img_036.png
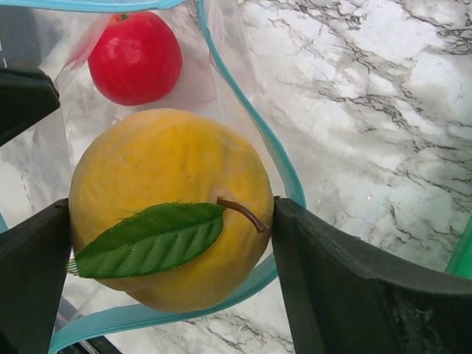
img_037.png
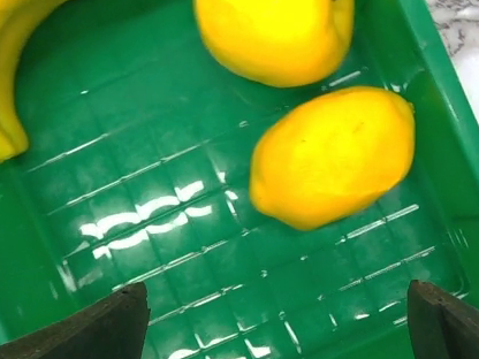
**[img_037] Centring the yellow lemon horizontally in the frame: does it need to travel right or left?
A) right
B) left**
B) left

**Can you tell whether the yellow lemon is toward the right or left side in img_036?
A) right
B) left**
B) left

